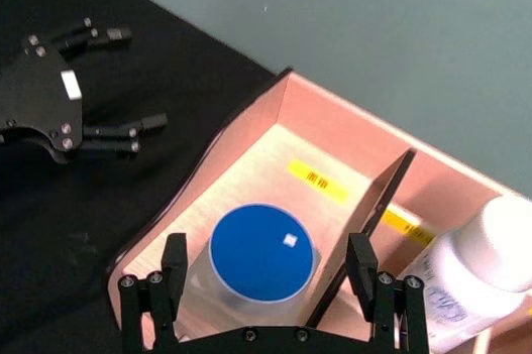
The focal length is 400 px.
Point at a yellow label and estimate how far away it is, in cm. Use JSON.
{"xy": [299, 169], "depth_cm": 31.1}
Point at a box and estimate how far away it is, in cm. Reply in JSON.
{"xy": [302, 150], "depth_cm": 32.5}
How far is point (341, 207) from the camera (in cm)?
29.2
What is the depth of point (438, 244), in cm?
19.4
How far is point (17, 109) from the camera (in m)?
0.245
